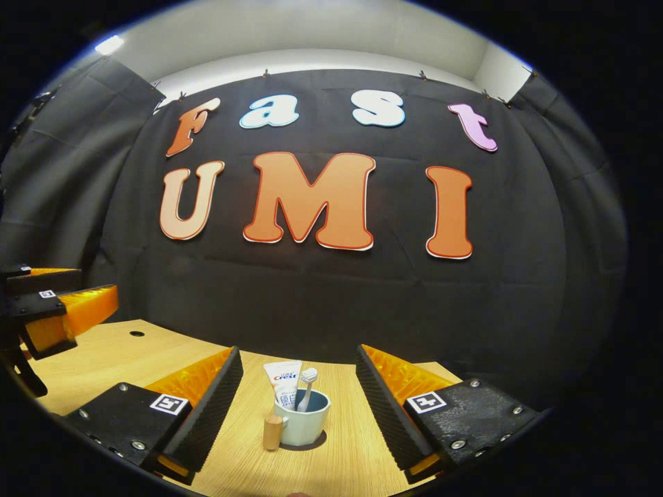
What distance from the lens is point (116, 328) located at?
439 mm

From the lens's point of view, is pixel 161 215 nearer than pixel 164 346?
No

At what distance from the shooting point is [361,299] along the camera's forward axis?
592 mm

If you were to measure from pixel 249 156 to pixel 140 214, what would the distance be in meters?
0.590

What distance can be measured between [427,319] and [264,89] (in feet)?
3.846

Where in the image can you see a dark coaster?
(312, 446)

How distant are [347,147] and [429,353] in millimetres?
761

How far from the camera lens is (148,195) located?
69.8 cm

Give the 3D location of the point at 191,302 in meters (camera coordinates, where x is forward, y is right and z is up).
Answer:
(0.632, -0.476, -0.213)

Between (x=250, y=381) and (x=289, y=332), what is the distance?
0.738 feet

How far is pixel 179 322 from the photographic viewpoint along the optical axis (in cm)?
62.9

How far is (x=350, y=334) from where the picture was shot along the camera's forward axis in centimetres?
59.4

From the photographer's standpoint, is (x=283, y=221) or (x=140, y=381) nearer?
(x=140, y=381)

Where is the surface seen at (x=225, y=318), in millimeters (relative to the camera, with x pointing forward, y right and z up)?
(623, -336, -259)

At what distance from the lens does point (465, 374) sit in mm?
545

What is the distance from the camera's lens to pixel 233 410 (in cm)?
25.7

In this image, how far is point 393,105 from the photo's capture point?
623 mm

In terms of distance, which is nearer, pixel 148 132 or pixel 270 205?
pixel 270 205
